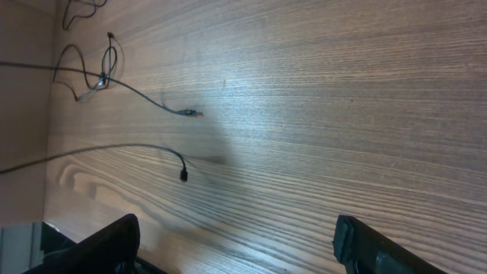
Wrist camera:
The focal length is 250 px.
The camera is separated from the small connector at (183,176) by 45.1cm.
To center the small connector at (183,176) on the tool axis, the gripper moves 10.7cm to the left and 18.2cm down.
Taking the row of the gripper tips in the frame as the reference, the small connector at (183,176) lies above it.
